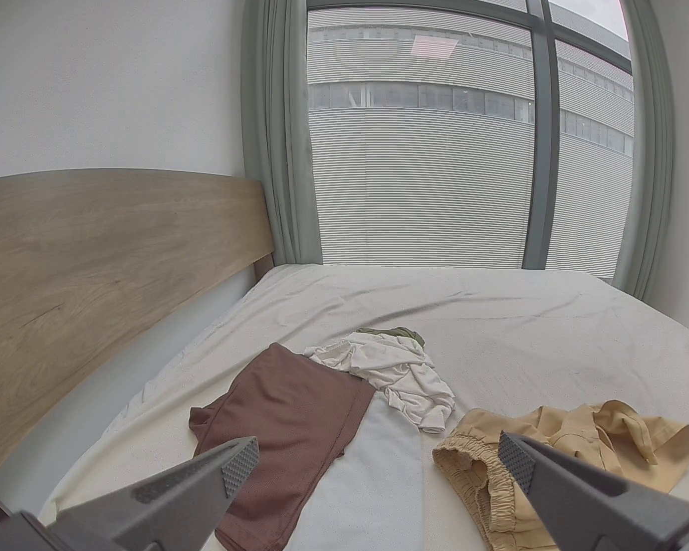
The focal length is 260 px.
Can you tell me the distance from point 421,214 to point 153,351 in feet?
4.594

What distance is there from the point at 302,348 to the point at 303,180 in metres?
0.962

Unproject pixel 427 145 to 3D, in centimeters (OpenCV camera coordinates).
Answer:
(45.0, -74.5, 135.7)

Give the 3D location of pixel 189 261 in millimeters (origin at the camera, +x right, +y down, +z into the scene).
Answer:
(-481, -53, 752)

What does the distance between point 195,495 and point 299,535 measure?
26.7 cm

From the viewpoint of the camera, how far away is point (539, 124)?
1206 mm

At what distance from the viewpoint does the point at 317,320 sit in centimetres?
77.4

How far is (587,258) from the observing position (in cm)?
131.2

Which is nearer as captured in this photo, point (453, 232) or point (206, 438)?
point (206, 438)

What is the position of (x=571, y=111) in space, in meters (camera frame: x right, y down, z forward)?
(1.340, -1.071, 1.101)

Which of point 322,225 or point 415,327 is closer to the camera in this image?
point 415,327

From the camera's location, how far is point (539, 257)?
1.337m

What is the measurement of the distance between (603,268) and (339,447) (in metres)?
2.104

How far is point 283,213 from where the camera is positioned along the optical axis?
136.6cm

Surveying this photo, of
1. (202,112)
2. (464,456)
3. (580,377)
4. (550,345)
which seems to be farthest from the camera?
(202,112)

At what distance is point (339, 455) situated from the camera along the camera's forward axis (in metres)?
0.313

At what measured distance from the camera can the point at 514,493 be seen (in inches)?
7.22

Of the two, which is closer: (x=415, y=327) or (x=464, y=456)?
(x=464, y=456)

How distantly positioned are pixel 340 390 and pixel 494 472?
277 millimetres

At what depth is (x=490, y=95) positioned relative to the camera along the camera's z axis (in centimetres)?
123.2

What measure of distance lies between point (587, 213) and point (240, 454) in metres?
2.035

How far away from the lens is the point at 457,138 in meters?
1.327

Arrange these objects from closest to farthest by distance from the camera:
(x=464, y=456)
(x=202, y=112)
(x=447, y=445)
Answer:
(x=464, y=456), (x=447, y=445), (x=202, y=112)
